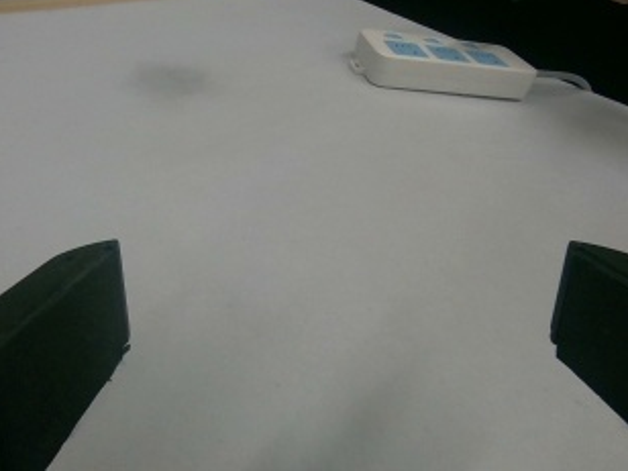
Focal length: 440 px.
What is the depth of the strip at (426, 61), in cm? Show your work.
Actual span ≈ 17.5 cm
Edge pixels: (353, 54), (536, 73)
Apparent span = √((536 − 353)² + (73 − 54)²) = 184 px
Depth = focal length × actual span / apparent span = 440 × 17.5 / 184 = 41.8 cm
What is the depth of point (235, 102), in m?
0.325
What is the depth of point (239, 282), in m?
0.196
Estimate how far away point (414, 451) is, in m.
0.152
